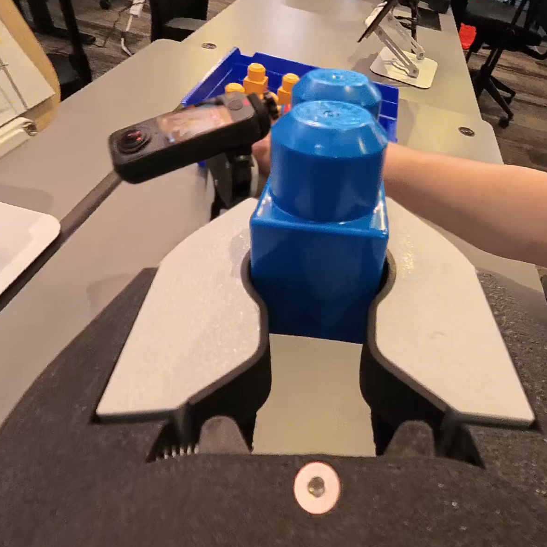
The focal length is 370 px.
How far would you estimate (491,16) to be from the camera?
67.75 inches

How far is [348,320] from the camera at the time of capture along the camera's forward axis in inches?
3.92

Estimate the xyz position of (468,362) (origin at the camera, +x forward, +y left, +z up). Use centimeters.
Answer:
(7.0, -3.8, -1.6)

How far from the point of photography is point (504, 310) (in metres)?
0.08

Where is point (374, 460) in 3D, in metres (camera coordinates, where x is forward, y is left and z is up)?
(0.055, -0.015, -0.026)

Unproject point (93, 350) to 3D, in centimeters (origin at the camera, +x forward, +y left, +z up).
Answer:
(8.0, 3.3, -1.3)

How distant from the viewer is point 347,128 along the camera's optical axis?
0.238ft

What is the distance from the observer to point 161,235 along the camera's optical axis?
18.24 inches

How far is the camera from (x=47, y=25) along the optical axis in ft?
7.24

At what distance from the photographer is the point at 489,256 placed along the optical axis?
489mm

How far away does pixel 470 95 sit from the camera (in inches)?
34.85

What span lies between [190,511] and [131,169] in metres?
0.26

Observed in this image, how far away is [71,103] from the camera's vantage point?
615mm

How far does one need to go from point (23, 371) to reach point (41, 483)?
1.146 ft
